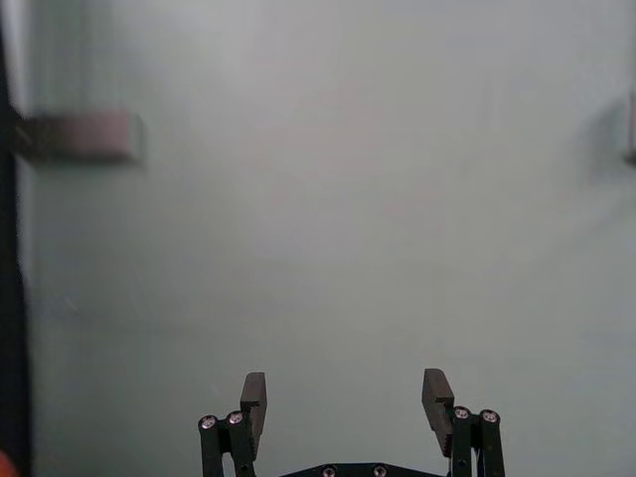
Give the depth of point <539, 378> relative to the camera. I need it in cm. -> 60cm
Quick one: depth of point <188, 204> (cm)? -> 71cm
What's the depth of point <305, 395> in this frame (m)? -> 0.68m
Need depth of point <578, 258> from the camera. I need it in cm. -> 58cm
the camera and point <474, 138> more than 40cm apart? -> yes
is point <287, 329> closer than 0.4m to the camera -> no
